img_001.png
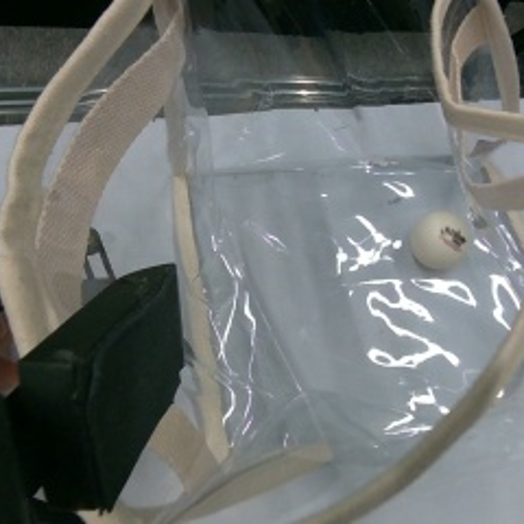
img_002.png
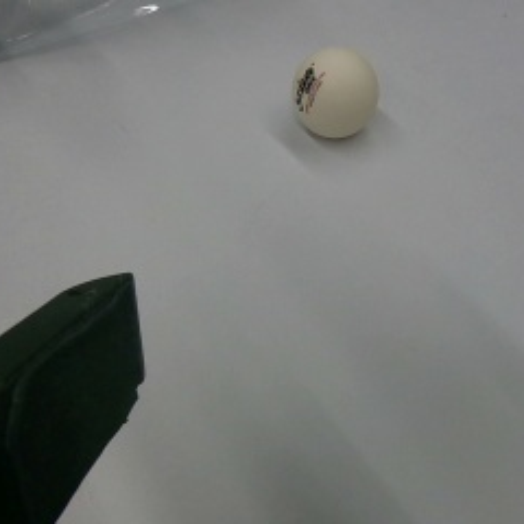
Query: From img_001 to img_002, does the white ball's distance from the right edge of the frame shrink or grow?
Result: grow
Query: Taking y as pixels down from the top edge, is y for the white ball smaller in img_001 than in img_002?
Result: no
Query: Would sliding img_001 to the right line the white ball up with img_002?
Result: no
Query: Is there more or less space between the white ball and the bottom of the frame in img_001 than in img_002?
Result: less
